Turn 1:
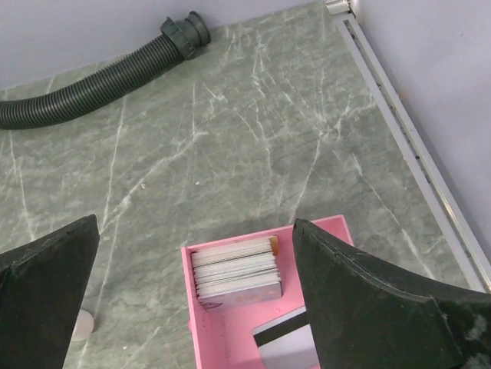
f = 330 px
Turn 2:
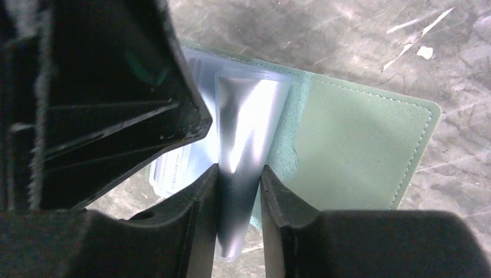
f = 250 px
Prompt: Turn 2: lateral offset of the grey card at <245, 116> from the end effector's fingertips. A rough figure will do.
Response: Right by 4 millimetres.

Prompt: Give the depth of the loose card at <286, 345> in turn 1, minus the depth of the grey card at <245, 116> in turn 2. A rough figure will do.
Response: 237 millimetres.

